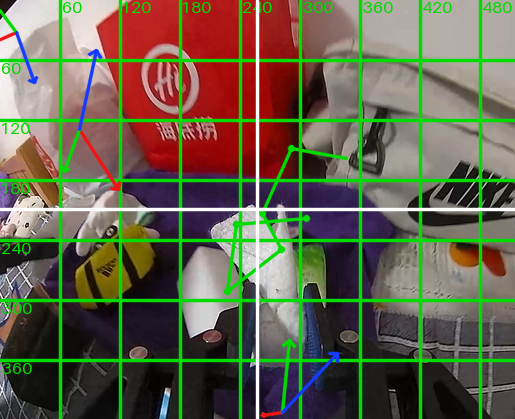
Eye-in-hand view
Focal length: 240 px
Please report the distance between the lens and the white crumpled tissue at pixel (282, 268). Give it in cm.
I'd say 12 cm.
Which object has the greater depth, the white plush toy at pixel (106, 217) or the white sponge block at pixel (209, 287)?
The white plush toy is the farther one.
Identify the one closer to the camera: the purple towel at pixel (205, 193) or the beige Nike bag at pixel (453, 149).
The beige Nike bag, I think.
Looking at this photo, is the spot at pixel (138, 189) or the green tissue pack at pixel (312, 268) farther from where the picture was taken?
the spot at pixel (138, 189)
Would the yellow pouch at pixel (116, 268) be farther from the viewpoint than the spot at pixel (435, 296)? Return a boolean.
true
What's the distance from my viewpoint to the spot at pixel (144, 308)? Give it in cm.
About 20 cm.
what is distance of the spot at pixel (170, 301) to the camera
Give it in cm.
Roughly 20 cm from the viewpoint.
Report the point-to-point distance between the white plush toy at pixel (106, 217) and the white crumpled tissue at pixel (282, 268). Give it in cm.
It's about 25 cm.
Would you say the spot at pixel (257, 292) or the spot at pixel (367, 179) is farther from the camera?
The spot at pixel (367, 179) lies farther out.
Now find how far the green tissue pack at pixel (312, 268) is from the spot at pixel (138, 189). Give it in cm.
About 27 cm apart.
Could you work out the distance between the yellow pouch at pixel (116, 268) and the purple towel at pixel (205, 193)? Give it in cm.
Estimated: 14 cm.
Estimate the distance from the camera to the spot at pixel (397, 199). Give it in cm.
Around 20 cm.
